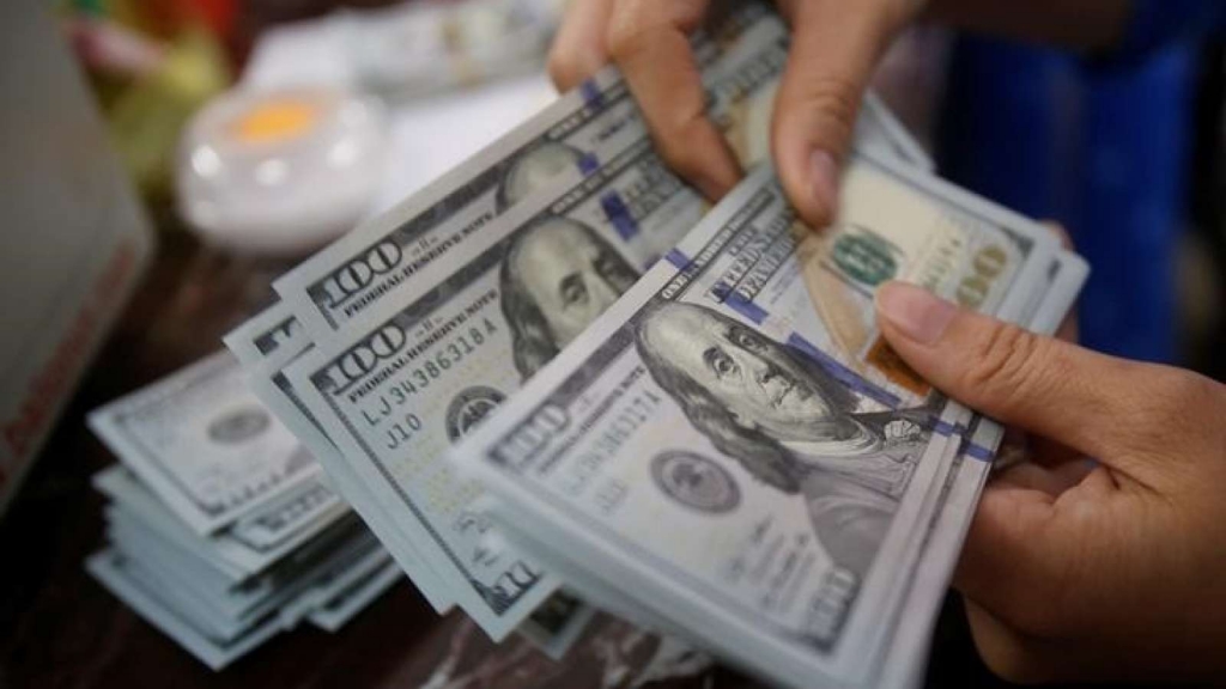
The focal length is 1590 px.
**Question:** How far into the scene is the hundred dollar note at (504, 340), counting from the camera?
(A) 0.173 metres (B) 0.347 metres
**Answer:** B

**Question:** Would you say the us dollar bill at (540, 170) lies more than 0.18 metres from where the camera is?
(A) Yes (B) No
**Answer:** A

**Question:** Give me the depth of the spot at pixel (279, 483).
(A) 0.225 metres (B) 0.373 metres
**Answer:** B

